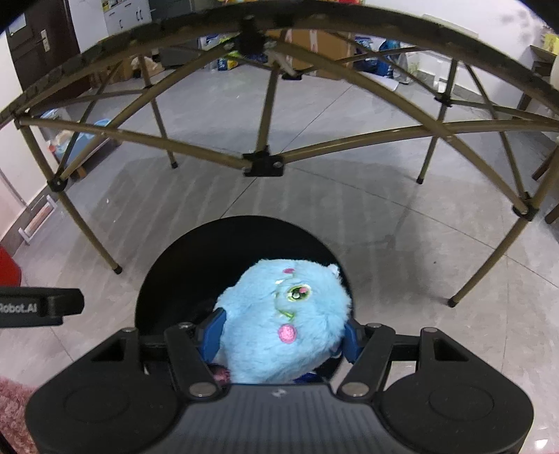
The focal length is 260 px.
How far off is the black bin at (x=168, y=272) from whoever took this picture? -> Roughly 28.0 centimetres
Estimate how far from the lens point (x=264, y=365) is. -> Roughly 10.4 centimetres
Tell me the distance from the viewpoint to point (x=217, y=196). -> Roughly 71.6 centimetres
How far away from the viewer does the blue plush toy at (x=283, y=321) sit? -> Roughly 11.4 centimetres
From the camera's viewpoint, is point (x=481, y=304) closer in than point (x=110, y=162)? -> Yep
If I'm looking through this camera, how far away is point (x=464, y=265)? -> Roughly 55.8 centimetres
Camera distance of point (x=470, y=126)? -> Roughly 20.0 centimetres
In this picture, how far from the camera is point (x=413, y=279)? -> Roughly 54.4 centimetres
